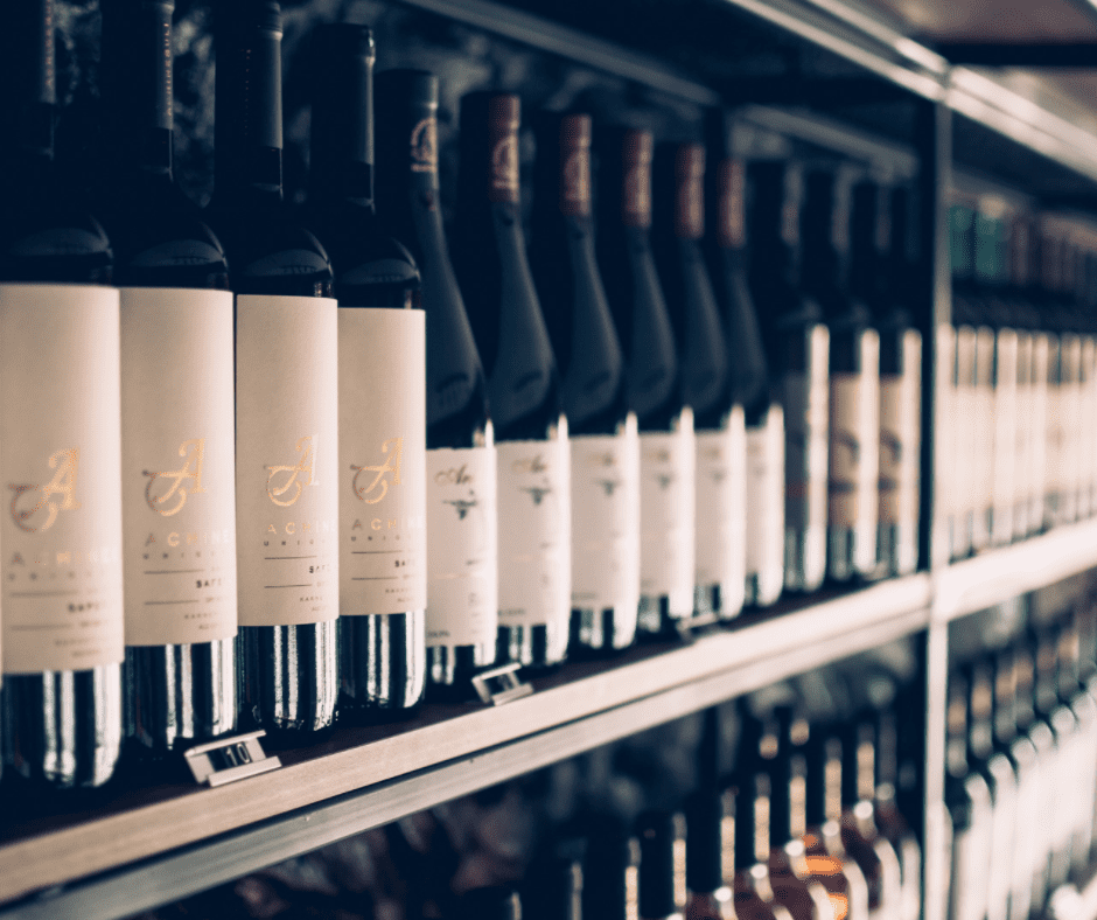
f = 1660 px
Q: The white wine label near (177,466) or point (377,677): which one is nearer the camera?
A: The white wine label near (177,466)
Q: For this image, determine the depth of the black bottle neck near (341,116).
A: Approximately 72.7 centimetres
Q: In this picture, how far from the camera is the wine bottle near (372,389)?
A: Approximately 72.4 centimetres
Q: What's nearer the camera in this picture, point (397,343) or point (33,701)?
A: Point (33,701)
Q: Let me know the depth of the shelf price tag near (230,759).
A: Approximately 64.2 centimetres
